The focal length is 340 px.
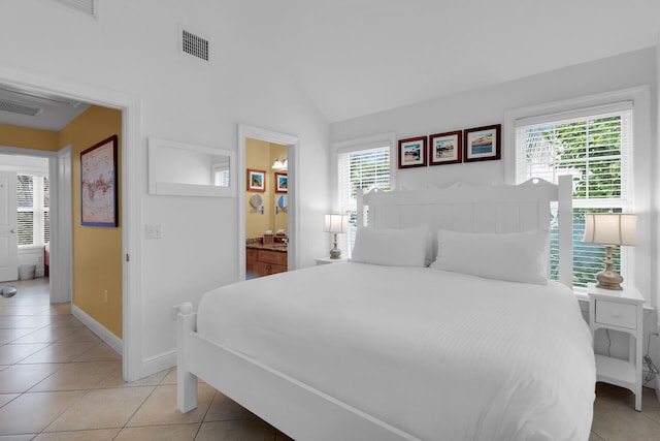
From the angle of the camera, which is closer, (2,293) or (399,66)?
(2,293)

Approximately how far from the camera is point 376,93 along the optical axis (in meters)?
3.72

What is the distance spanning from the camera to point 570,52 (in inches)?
104

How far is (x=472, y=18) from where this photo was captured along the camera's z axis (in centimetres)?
268

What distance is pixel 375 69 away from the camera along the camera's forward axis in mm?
3453

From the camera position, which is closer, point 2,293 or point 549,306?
point 2,293

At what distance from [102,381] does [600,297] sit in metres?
3.49

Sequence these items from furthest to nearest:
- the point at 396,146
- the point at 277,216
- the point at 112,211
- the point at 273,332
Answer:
1. the point at 277,216
2. the point at 396,146
3. the point at 112,211
4. the point at 273,332

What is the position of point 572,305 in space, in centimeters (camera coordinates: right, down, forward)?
(133, 46, 188)

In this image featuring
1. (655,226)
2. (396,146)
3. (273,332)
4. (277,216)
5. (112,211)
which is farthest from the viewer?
(277,216)

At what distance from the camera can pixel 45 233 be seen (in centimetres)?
659

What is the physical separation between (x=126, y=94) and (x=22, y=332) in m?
2.83

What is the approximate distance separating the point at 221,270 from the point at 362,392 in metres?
2.22

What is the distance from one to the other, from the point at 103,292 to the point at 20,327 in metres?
1.15

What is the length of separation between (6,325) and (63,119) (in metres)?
2.34

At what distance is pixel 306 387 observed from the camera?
4.63ft

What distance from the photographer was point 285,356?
1.54m

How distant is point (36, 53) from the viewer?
2088 millimetres

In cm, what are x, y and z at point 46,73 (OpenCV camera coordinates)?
(-176, -91, 212)

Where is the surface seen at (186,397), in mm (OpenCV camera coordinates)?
(-878, 1077, 2086)

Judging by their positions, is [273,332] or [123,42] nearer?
[273,332]

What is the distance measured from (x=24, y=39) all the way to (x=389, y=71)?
9.22 ft

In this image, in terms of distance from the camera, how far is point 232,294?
1923 millimetres
